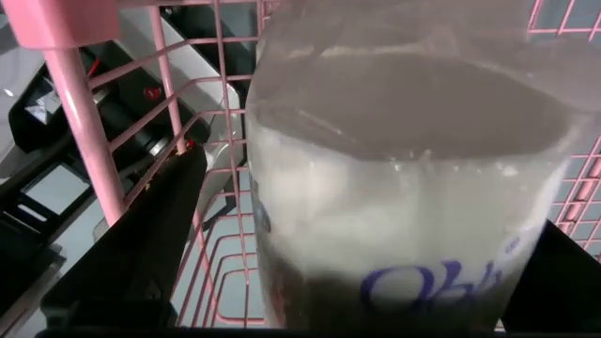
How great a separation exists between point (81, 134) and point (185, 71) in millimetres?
522

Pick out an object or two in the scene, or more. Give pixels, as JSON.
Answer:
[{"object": "soft pack", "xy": [404, 188]}]

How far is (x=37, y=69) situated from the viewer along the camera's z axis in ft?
1.81

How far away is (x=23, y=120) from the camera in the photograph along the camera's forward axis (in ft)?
2.02

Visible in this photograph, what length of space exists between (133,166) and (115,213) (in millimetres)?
622

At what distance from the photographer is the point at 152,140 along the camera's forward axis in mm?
656

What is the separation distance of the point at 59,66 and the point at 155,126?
60.7 cm

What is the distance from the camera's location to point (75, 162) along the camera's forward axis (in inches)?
24.30

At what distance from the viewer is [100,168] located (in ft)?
0.33

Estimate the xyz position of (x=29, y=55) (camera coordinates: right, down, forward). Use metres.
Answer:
(-0.463, -0.196, 0.538)

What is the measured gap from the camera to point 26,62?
54.2cm

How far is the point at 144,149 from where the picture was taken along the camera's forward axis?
65.8 cm

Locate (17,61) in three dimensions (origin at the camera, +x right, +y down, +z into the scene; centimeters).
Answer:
(-48.6, -18.6, 54.0)

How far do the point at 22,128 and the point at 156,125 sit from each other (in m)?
0.26

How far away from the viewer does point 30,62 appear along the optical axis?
54.3 cm
